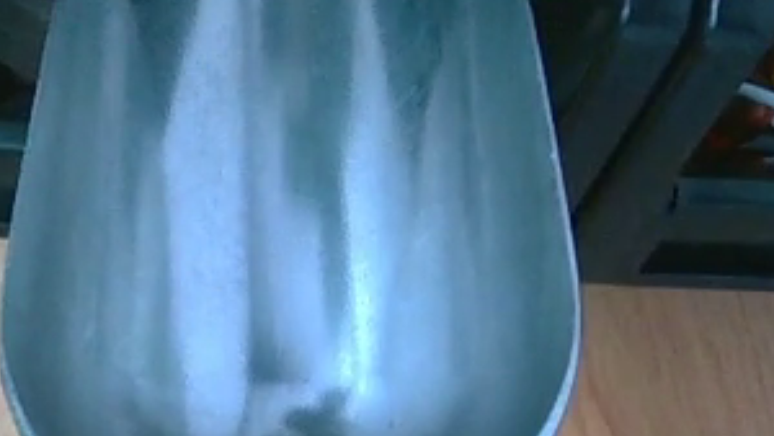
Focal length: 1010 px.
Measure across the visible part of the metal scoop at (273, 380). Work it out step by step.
Actual size ≈ 5.3 cm
Edge pixels: (3, 380), (574, 380)
Size in the image = 574 - 3 = 571 px
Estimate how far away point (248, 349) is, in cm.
10.6
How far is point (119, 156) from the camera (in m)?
0.111
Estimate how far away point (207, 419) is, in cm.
10.3
